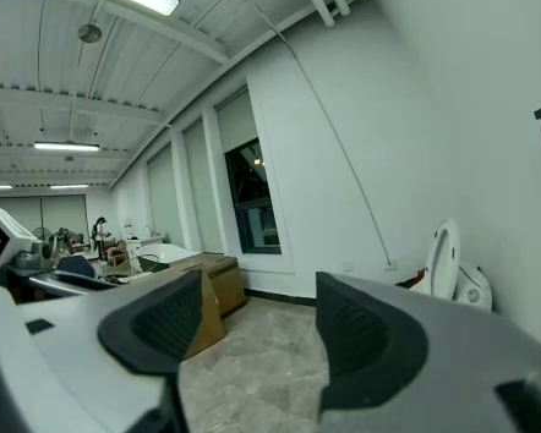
In this image, the depth of the surface at (228, 213) is roughly 7.8 ft.
The estimated depth of the surface at (267, 261) from the camera is 6.9 ft.
The distance between the lens and the surface at (380, 60) is 3.4 ft.
Looking at the surface at (280, 113) and the surface at (417, 171), the camera sits closer to the surface at (417, 171).
A string stretched from the surface at (267, 261) to the surface at (280, 113) would measure 5.2 ft.
From the surface at (228, 213) to the surface at (332, 268) it is 4.7 ft.
From the lens, the surface at (332, 268) is about 5.3 ft away.
